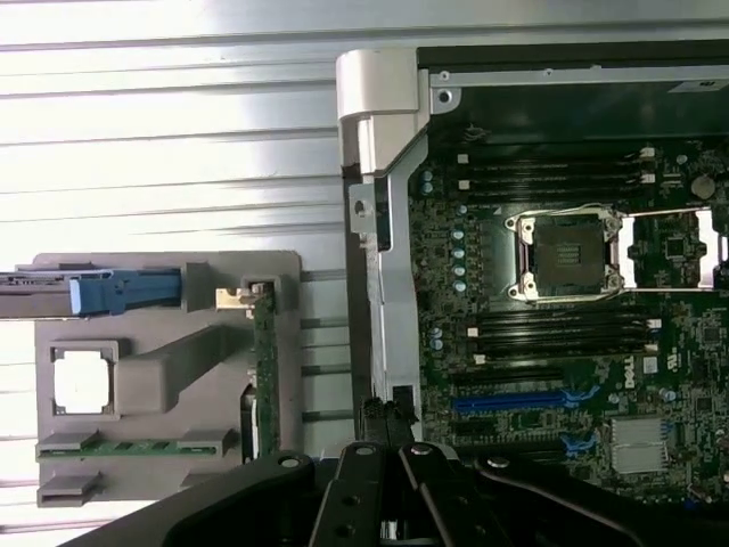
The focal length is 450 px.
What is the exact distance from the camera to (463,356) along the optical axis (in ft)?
1.190

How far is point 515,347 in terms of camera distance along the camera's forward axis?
0.363 m

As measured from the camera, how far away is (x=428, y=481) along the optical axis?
9.2 cm

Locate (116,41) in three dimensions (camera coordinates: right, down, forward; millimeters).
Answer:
(-206, -197, 369)

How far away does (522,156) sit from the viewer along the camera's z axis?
1.176 ft

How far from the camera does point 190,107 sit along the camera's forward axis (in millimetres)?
372

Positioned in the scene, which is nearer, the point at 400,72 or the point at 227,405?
the point at 400,72

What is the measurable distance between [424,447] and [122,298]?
205 millimetres

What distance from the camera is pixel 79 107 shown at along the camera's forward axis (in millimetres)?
370

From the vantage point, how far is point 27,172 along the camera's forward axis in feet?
1.217

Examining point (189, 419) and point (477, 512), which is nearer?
point (477, 512)

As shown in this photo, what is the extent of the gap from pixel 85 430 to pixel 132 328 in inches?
3.63

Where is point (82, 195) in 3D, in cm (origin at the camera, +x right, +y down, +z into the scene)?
(-23.6, -7.0, 37.3)

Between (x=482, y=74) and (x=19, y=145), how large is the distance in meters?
0.379

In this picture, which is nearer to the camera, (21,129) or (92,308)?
(92,308)

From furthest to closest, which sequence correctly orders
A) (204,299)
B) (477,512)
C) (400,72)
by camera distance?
(204,299)
(400,72)
(477,512)

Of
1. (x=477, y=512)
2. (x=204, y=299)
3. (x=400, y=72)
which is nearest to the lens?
(x=477, y=512)

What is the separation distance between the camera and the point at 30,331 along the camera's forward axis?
372mm

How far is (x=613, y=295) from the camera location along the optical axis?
0.362 m

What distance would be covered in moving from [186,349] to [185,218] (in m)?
0.142

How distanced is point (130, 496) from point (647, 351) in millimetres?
440

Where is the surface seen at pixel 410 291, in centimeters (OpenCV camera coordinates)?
(2.2, 0.6, 21.5)

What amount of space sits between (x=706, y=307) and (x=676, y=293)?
2.9 cm
